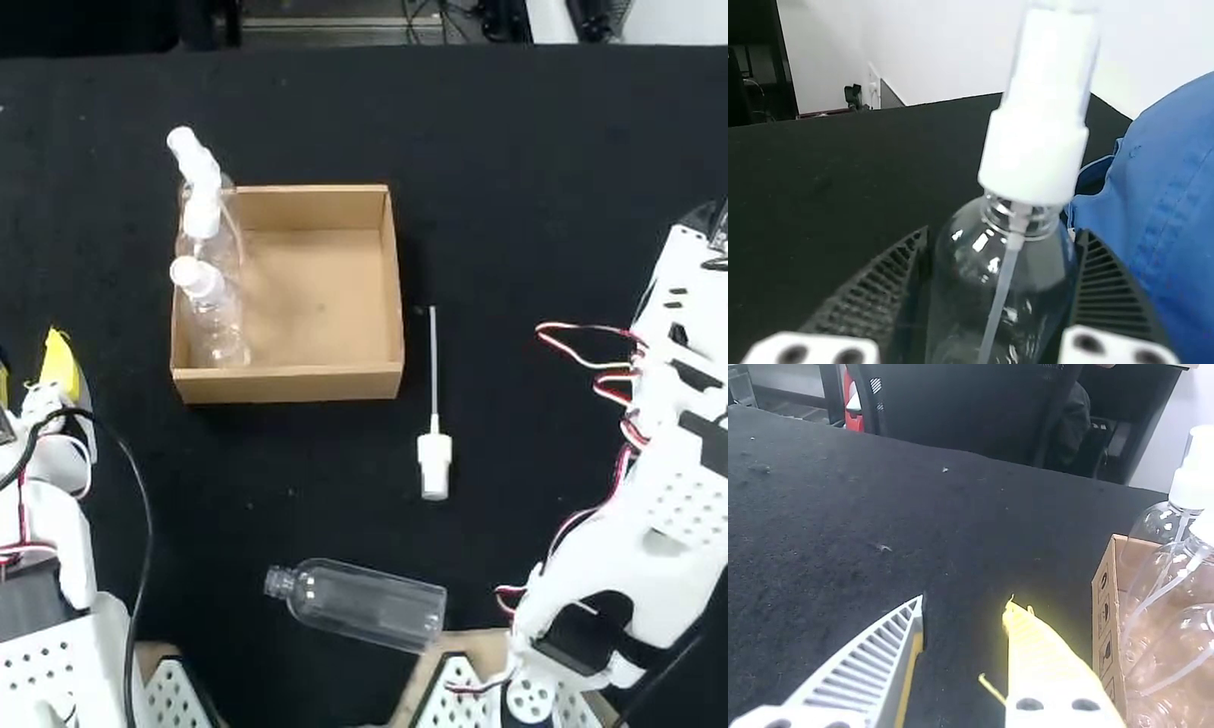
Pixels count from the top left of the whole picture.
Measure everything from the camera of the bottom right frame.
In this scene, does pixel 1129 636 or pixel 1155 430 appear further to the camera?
pixel 1155 430

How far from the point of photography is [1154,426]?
5.359 feet

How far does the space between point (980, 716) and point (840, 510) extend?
0.775ft

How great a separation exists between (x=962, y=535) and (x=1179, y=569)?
186 millimetres

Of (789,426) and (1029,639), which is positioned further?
(789,426)

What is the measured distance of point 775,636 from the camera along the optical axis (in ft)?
0.775

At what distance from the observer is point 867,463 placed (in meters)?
0.424

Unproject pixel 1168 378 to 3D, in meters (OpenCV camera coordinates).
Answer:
(0.894, -0.713, 1.497)

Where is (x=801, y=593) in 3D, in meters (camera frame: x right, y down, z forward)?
(-0.123, 0.039, 0.266)

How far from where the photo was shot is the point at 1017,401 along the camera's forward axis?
57.5 cm

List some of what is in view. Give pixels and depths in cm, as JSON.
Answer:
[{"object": "table", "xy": [956, 508], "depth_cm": 36.8}]

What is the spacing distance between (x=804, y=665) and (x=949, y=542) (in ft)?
0.517

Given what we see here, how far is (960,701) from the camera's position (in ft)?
0.704

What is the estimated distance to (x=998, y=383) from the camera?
55.5cm

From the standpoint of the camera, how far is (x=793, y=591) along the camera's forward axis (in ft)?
0.876

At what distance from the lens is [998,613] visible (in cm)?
26.8

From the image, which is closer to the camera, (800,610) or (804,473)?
(800,610)

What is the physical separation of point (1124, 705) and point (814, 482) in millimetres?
354
